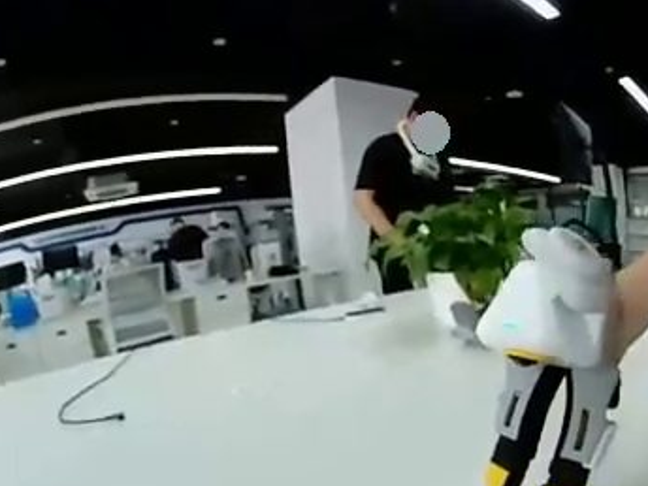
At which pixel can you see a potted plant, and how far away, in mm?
(464, 240), 769 mm

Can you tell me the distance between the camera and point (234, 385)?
0.636 m

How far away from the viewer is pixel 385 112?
3341mm

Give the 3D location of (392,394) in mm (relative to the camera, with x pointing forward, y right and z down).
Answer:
(519, 96, 209)

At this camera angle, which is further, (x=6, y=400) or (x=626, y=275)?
(x=6, y=400)

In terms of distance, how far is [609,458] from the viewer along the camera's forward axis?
267 millimetres

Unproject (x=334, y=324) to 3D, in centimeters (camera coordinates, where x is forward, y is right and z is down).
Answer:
(104.5, 2.7, 21.8)

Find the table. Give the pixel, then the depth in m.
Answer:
(247, 447), 0.409 m

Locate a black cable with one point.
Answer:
(66, 421)

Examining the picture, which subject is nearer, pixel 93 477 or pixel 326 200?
pixel 93 477

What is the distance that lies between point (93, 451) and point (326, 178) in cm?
309.2

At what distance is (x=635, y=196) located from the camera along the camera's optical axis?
508.5 centimetres

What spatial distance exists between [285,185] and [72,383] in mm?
4906

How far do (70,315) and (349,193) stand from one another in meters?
2.347

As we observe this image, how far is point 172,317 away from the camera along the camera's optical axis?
8.360 feet

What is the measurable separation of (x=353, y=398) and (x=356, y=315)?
604 mm

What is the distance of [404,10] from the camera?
2.475m

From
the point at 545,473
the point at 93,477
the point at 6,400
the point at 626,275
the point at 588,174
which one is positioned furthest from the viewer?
the point at 588,174

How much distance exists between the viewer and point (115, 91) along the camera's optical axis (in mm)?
2840

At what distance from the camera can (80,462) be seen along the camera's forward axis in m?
0.382
